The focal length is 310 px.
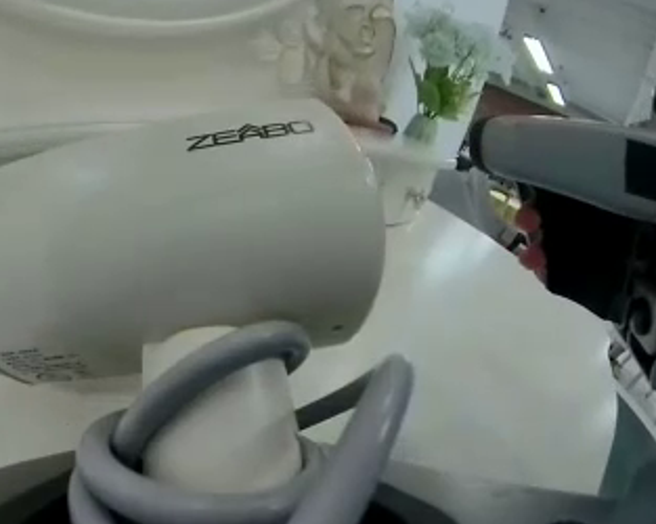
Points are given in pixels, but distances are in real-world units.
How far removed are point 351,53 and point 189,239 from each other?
1.165 feet

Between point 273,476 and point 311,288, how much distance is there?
0.172 ft

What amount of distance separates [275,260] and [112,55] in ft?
0.74

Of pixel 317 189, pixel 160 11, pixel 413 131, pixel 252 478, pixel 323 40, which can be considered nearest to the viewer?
pixel 252 478

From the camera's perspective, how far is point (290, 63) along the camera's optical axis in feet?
1.00

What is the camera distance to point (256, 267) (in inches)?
3.38

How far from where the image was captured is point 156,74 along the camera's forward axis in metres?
0.21

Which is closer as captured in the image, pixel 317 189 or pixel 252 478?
pixel 252 478

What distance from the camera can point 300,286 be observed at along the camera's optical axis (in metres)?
0.09

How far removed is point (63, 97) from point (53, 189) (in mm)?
178

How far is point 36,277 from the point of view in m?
0.06

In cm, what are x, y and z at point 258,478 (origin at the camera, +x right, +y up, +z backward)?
(-1.3, -5.2, -6.5)

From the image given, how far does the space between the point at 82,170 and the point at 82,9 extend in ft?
0.60

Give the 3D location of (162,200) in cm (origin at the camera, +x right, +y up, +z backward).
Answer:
(-4.2, 1.7, -7.5)

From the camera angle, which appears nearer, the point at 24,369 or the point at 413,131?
the point at 24,369

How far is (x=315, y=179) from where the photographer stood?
87mm

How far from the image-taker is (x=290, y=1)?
0.850ft

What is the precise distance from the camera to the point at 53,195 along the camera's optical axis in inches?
2.62

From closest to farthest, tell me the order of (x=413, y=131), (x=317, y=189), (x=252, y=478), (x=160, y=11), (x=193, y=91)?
(x=252, y=478), (x=317, y=189), (x=160, y=11), (x=193, y=91), (x=413, y=131)

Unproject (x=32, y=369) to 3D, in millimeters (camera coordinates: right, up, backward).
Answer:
(-97, -37, -72)

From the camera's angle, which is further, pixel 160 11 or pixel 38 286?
pixel 160 11

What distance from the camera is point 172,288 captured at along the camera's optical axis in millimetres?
80

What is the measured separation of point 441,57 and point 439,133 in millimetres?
148
